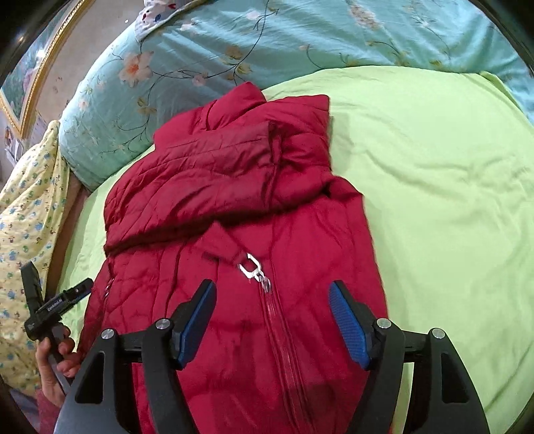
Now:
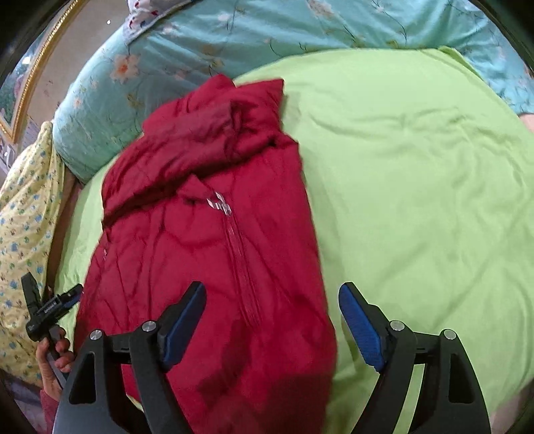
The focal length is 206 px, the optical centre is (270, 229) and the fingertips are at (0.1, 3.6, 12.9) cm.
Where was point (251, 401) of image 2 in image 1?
out of view
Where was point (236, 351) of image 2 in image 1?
out of view
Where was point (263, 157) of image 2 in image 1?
[315, 210]
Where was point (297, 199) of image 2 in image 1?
[369, 286]
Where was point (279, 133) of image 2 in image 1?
[332, 172]
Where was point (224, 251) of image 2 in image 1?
[264, 340]
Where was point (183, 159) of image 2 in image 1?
[202, 198]
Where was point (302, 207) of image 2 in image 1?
[376, 298]
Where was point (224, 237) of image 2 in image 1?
[264, 321]
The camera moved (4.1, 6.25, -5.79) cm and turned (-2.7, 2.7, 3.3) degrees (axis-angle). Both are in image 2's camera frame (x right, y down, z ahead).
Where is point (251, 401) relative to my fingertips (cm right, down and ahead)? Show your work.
In image 1: out of view, so can't triangulate
Depth by eye ≈ 11.9 cm
Right of the camera ≈ -1.5 cm
Down from the camera ≈ 13.6 cm
Offset = (right, down, depth) − fingertips = (-1.5, 13.6, 11.9) − (0.1, 3.6, 12.9) = (-1.6, 10.0, -1.0) cm
Between the fingers? no
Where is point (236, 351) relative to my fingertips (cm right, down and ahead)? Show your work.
In image 1: out of view, so can't triangulate
Depth by eye ≈ 15.1 cm
Right of the camera ≈ -2.9 cm
Down from the camera ≈ 10.3 cm
Offset = (right, down, depth) − fingertips = (-2.9, 10.3, 15.1) − (0.1, 3.6, 12.9) = (-3.0, 6.7, 2.2) cm
Between the fingers? no
